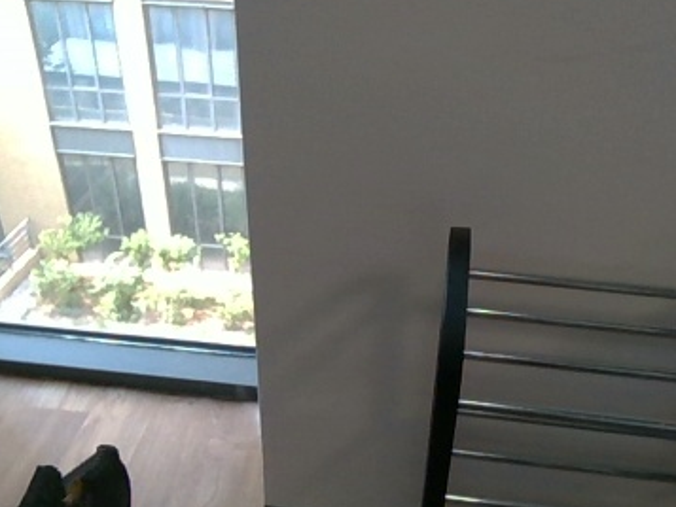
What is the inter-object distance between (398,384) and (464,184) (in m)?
0.21

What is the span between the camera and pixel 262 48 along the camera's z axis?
21.86 inches

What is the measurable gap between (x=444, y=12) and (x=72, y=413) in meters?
0.94

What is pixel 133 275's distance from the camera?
1.20m

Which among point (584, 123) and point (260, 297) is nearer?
point (584, 123)

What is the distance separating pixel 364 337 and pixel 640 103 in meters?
0.29

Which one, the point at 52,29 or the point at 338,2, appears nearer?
the point at 338,2

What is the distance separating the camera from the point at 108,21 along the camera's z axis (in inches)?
37.72

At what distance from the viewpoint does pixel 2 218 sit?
1.19 m

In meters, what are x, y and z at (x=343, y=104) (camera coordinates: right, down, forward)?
(0.005, -0.108, 0.564)

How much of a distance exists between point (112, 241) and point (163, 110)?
255 millimetres

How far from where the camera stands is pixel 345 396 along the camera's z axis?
71.0cm

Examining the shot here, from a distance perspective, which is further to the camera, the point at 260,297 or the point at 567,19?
the point at 260,297

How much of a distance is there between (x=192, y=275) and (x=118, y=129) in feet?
0.81

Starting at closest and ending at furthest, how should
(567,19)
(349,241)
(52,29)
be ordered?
(567,19) → (349,241) → (52,29)

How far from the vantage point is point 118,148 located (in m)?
1.07

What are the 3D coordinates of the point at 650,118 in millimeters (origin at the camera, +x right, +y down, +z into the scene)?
(218, -94, 527)

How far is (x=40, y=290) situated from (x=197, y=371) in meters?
0.29

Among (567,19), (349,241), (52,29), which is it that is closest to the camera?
(567,19)

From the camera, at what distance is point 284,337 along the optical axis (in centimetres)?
68.9

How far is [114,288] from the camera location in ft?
4.01

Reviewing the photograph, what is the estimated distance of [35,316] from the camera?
128.6cm

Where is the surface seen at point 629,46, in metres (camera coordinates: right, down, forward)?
(0.194, -0.137, 0.507)
